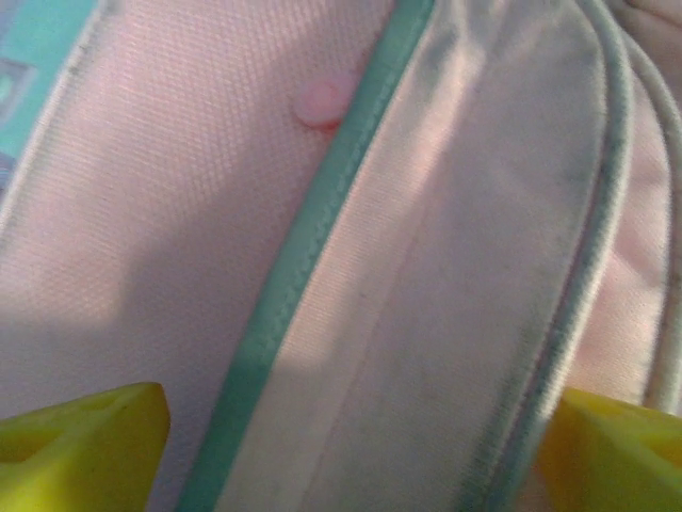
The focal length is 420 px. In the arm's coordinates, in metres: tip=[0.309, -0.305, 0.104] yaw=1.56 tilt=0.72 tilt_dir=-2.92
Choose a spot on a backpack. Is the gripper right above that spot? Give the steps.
Backpack: at (427, 268)
Where the gripper would land: (346, 407)
Offset right in the picture ≈ 0.019 m
Offset up in the picture ≈ 0.031 m
Picture right, in the arm's axes = (cos(yaw), sin(yaw)) = (cos(1.56), sin(1.56)) = (0.011, 1.000)
Picture up, in the arm's axes = (-sin(yaw), cos(yaw)) = (-1.000, 0.011)
Move = offset right * picture right + offset up * picture up = 0.019 * (0.011, 1.000) + 0.031 * (-1.000, 0.011) = (-0.031, 0.019) m
Target = tip + move = (0.309, -0.305) + (-0.031, 0.019) = (0.278, -0.286) m
Length of the move = sqrt((-0.031)^2 + 0.019^2) = 0.036 m
Lined up (within 0.02 m)? 0.036 >= 0.02, so no
